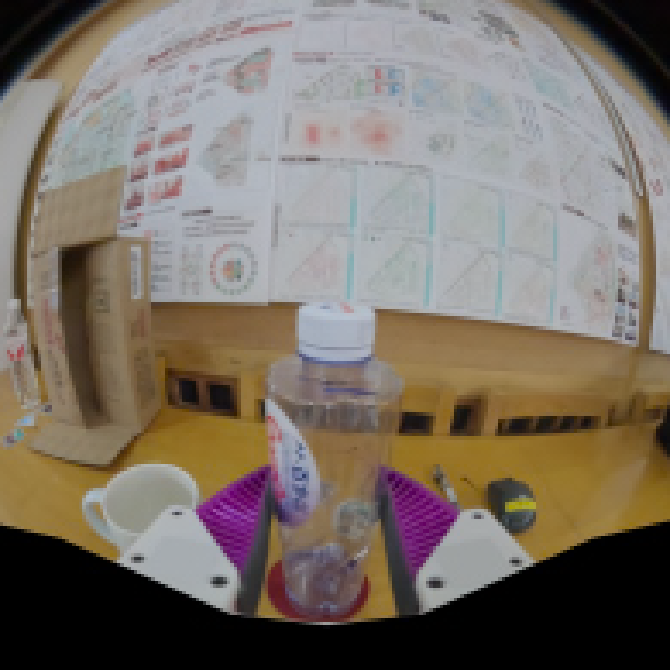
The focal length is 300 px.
1. camera to the point at [345, 276] distance pls
approximately 45.9 cm
2. What distance is the point at [310, 204] from the camera at?
approximately 43.8 cm
3. Depth of the point at [513, 163] from the viewer?
approximately 38.8 cm
4. Please estimate how far the point at [310, 204] lies from the point at [221, 266].
approximately 17.5 cm
